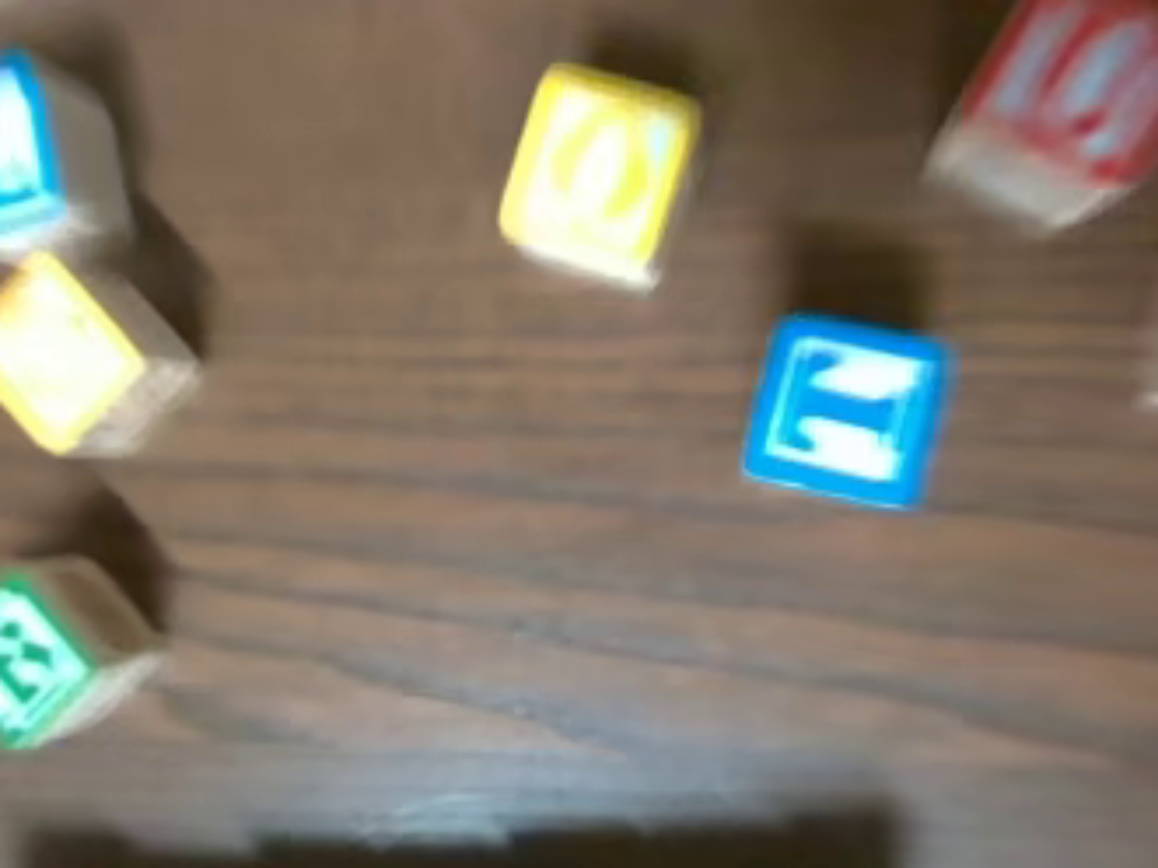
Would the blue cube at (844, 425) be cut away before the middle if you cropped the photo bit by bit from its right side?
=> Yes
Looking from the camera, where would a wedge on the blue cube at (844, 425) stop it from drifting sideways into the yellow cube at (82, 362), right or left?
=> Left
